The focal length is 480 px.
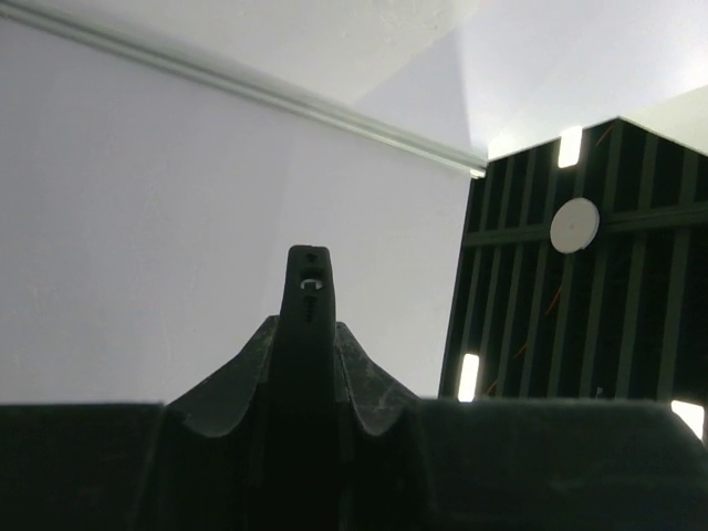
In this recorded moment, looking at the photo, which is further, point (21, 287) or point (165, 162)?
point (165, 162)

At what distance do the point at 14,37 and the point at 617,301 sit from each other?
7.339 feet

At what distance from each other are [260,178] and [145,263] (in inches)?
10.20

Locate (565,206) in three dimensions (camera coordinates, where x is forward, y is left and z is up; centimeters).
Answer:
(231.0, -97.9, 27.6)

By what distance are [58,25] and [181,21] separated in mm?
212

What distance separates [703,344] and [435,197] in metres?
1.409

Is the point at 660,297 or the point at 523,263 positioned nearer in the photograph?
the point at 660,297

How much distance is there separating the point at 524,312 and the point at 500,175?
83.3 centimetres

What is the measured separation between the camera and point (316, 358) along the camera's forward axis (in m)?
0.097

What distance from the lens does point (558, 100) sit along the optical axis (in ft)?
2.639

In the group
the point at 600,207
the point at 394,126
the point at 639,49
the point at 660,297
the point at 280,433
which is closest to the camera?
the point at 280,433

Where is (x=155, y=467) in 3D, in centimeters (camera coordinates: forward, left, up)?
(3.7, 1.6, -1.6)

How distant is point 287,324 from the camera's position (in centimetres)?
10.5

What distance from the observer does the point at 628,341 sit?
1978mm

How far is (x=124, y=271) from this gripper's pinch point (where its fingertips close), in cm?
71.7

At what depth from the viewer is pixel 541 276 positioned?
7.950ft

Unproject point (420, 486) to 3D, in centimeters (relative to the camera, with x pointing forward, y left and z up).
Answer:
(3.6, -0.5, -1.6)

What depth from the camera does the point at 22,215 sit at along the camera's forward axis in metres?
0.694

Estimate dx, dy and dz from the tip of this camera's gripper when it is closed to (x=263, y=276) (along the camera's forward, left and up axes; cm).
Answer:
(73.0, 15.2, -0.1)

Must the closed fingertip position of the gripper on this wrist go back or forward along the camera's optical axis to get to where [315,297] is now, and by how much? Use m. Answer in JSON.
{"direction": "back", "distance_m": 0.033}

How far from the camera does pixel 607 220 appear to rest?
2159 mm

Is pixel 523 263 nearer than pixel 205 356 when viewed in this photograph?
No

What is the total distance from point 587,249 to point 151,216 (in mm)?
1991

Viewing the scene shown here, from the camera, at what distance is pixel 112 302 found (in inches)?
29.67

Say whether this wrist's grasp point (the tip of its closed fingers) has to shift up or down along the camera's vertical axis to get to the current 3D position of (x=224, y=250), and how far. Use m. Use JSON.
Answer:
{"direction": "up", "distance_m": 0.046}

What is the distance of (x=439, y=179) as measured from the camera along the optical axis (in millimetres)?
1070

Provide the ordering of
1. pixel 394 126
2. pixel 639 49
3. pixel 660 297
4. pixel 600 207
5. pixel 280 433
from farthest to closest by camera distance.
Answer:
pixel 600 207, pixel 660 297, pixel 394 126, pixel 639 49, pixel 280 433
